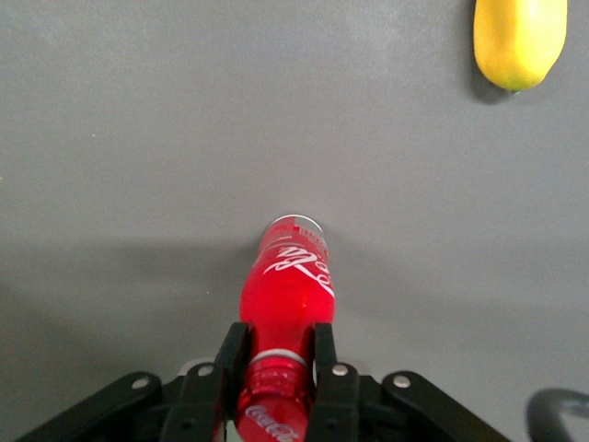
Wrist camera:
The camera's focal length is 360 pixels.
Tell me if the coke bottle at <287, 285> is nearer to the camera than 20 centimeters. yep
Tell me if the point at <206, 326> is nearer to the camera than 20 centimeters. nope
Tell me if the point at <300, 174> is nearer to the camera than 50 centimeters. yep
Tell me if the point at <502, 397> is nearer to the camera than 20 centimeters. nope
